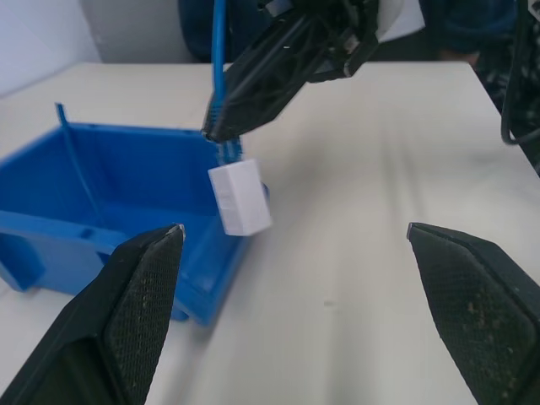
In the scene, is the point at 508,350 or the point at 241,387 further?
the point at 241,387

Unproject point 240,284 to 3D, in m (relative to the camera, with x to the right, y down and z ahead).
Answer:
(-0.020, 0.055, 0.227)

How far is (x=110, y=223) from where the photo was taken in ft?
0.902

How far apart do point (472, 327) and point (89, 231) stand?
0.168 m

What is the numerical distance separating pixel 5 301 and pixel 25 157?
0.103m

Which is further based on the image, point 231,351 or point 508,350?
point 231,351

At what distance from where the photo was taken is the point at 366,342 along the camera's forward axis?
191 millimetres

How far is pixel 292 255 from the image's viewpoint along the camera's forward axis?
245 millimetres

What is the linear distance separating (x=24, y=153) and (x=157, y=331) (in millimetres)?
223

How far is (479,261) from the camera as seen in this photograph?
0.070 m

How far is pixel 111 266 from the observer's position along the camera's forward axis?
0.071m

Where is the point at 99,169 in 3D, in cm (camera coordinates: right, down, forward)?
(-13.9, -2.8, 27.1)

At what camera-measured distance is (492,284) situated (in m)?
0.066

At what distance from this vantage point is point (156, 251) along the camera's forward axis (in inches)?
3.12

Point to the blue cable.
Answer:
[218,59]

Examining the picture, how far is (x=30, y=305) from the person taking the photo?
22.7 centimetres

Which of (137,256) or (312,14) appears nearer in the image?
(137,256)

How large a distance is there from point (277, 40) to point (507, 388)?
131mm
